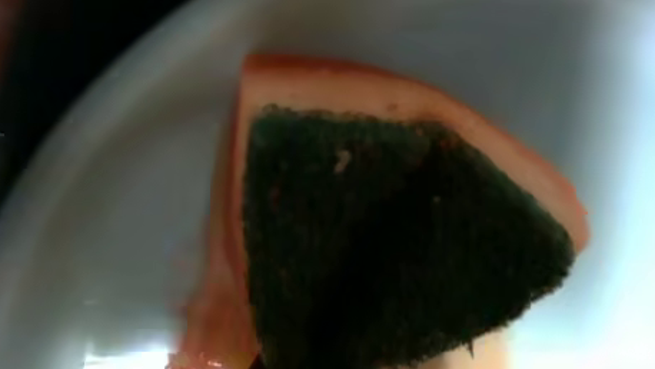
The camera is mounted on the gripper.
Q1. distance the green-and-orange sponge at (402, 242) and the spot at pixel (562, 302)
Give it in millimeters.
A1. 50 millimeters

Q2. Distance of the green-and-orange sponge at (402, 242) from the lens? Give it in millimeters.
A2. 98 millimeters

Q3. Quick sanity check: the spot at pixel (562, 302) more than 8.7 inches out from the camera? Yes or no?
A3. No

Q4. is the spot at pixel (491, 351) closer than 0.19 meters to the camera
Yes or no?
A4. Yes

